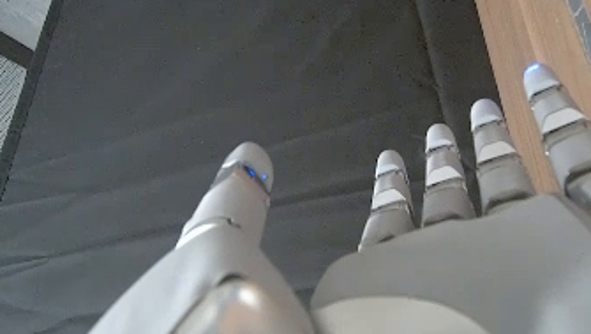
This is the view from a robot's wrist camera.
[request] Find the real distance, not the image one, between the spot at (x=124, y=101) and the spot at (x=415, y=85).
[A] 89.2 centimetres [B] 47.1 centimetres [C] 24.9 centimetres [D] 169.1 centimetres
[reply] B
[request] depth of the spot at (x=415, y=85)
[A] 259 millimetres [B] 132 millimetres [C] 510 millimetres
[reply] C
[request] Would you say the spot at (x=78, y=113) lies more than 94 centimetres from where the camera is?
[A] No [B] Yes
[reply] A
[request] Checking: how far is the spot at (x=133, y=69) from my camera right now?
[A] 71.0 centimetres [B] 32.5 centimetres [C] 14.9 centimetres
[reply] A
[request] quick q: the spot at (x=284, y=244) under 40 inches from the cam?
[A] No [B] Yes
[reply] B
